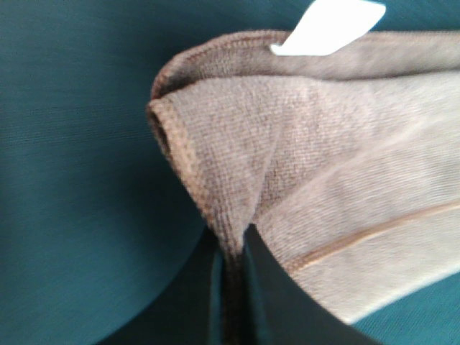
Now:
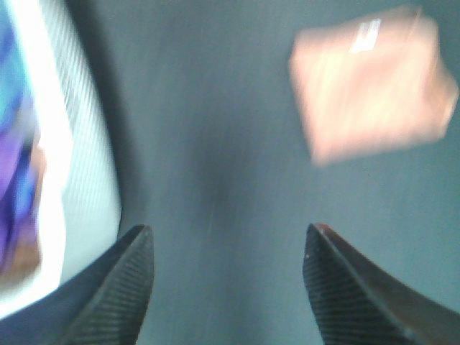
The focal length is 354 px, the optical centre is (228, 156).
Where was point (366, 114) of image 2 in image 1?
out of view
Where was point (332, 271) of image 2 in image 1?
on the gripper
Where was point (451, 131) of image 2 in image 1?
out of view
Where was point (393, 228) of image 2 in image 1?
out of view
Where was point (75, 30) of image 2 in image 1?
out of view
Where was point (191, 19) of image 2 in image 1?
out of view
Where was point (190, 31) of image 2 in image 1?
out of view
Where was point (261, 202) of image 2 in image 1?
out of view
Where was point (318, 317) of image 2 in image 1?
on the gripper
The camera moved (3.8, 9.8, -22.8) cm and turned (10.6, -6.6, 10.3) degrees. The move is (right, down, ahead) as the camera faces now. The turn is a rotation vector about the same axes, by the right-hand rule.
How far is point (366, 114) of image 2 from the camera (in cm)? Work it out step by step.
Match in image 1: out of view, so can't triangulate
Depth by eye ≈ 43.3 cm
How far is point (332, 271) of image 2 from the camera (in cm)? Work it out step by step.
Match in image 1: it moves with the camera, so can't triangulate
Depth by eye ≈ 9.6 cm
